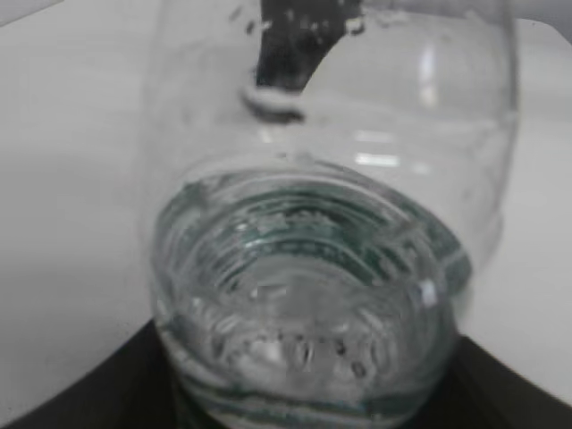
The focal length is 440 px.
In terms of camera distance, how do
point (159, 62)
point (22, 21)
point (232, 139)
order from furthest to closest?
point (22, 21) > point (159, 62) > point (232, 139)

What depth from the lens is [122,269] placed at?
0.687 feet

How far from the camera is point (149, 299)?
0.641 feet

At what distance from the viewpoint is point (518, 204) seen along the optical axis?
264mm

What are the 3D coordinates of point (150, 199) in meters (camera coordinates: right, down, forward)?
(-0.077, 0.000, 0.251)

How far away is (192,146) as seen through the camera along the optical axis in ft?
0.974

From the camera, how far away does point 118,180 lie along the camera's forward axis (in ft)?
0.861

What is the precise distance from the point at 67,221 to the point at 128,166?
54 millimetres

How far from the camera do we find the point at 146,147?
293 millimetres

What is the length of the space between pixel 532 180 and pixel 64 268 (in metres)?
0.275

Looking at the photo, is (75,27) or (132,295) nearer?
(132,295)

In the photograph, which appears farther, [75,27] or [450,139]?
[75,27]

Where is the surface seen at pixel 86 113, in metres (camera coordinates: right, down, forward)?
(-0.146, -0.063, 0.323)

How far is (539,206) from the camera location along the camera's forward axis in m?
0.263

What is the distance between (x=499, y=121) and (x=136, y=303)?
0.296 metres

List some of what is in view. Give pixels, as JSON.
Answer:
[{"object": "bottle", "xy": [322, 267]}]

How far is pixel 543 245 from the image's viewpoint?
0.237 meters

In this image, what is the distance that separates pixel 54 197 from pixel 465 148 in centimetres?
26.8
